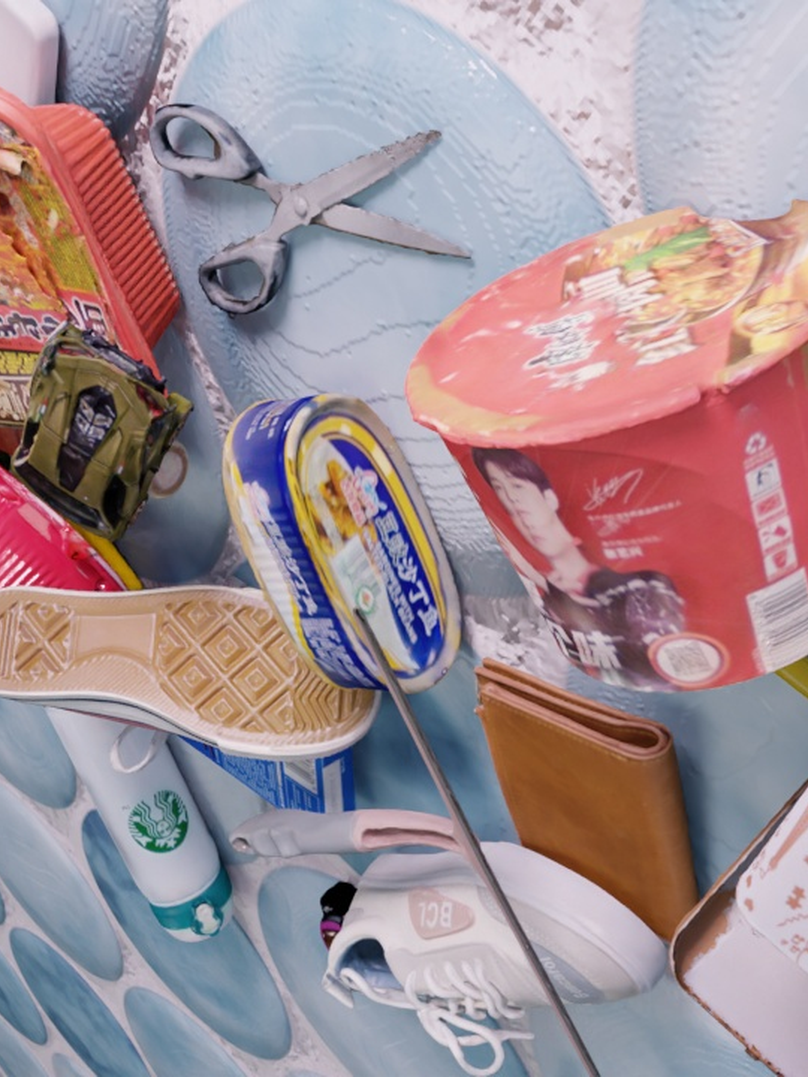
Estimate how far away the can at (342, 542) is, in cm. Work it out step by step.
Opposite edges: (278, 399), (408, 692)
True size parallel to the image plane ≈ 14.7 cm
Size in the image = √((408 − 278)² + (692 − 399)²) = 321 px
Focal length ≈ 1370 px
Depth = focal length × true size / size in the image = 1370 × 14.7 / 321 = 62.7 cm
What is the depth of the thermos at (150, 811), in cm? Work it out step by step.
Opposite edges: (89, 714), (205, 940)
True size parallel to the image plane ≈ 18.3 cm
Size in the image = √((205 − 89)² + (940 − 714)²) = 254 px
Depth = focal length × true size / size in the image = 1370 × 18.3 / 254 = 98.7 cm
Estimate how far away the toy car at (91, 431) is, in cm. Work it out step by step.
Opposite edges: (133, 358), (56, 512)
True size parallel to the image plane ≈ 8.1 cm
Size in the image = √((133 − 56)² + (512 − 358)²) = 172 px
Depth = focal length × true size / size in the image = 1370 × 8.1 / 172 = 64.5 cm
